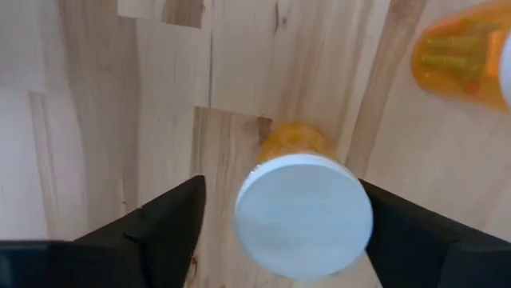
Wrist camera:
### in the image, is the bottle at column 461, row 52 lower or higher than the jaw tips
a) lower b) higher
b) higher

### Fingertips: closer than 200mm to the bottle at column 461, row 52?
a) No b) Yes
b) Yes

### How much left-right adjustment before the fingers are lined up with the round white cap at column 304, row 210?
5mm to the right

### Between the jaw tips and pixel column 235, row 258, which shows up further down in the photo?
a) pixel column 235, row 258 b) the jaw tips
a) pixel column 235, row 258

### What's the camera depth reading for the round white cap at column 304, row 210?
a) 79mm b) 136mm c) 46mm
a) 79mm

